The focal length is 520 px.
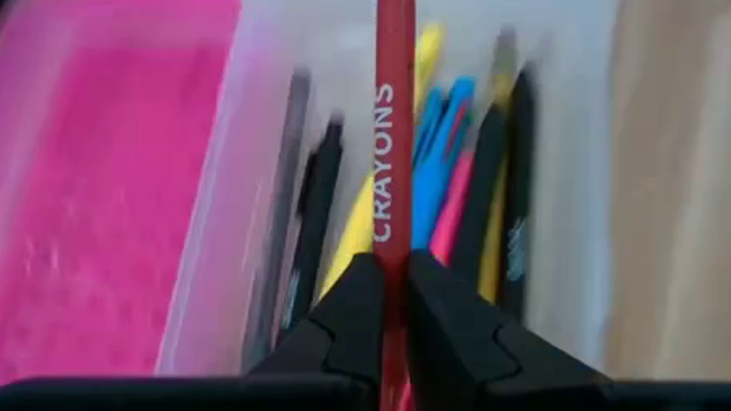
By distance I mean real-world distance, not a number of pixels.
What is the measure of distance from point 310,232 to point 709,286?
0.136m

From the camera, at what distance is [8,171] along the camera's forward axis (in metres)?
0.243

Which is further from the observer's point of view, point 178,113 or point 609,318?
point 178,113

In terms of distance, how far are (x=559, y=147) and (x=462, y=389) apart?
0.500ft

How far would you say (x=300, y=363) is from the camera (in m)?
0.063

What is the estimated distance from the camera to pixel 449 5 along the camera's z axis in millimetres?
225

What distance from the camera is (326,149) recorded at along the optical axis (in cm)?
20.6

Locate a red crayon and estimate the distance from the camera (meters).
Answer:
[392, 136], 0.100 meters

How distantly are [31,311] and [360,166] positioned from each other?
0.164 metres

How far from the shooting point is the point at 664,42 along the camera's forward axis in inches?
7.80

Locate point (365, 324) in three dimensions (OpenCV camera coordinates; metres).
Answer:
(0.000, 0.017, 0.073)

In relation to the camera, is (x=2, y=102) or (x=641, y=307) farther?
(x=2, y=102)

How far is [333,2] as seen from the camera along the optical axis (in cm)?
23.9

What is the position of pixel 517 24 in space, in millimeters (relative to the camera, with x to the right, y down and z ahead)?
(62, -75, 214)

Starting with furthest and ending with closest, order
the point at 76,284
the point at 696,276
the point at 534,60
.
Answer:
1. the point at 76,284
2. the point at 534,60
3. the point at 696,276

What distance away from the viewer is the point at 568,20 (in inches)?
8.25

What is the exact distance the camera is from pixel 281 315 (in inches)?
7.49

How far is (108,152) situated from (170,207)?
0.048 m

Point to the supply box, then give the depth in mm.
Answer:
(539,41), 210 mm
